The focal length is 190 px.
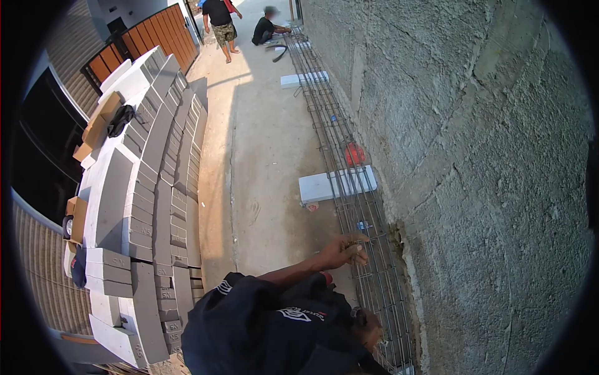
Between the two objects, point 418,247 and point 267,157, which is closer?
point 418,247

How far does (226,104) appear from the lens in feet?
7.071

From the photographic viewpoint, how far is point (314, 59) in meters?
2.313

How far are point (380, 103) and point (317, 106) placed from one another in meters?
0.908

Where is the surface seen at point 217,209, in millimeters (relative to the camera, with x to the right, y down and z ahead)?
(-792, 207, 1579)

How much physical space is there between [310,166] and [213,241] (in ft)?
3.500

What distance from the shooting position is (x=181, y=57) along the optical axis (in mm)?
2278

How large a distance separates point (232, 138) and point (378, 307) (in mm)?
2057

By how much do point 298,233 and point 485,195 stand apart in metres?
1.241

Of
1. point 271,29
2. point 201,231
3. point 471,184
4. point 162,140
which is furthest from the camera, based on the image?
point 271,29

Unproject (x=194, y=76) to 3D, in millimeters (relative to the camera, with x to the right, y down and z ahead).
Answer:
(-2045, -1989, 2638)

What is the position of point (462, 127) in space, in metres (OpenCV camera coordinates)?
(0.550, -0.206, 0.490)

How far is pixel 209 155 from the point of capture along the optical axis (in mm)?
1826

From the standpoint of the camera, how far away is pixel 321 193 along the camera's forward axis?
1.491 metres

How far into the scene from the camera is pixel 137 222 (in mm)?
768

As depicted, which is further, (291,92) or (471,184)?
(291,92)

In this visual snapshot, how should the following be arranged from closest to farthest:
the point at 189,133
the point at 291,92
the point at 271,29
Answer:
the point at 189,133, the point at 291,92, the point at 271,29

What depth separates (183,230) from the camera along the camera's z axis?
4.123 feet

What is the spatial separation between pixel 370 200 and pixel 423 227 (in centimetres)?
52.4

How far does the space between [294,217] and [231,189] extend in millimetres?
635

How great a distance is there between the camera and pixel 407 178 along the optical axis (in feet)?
3.357

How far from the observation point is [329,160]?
5.195 feet
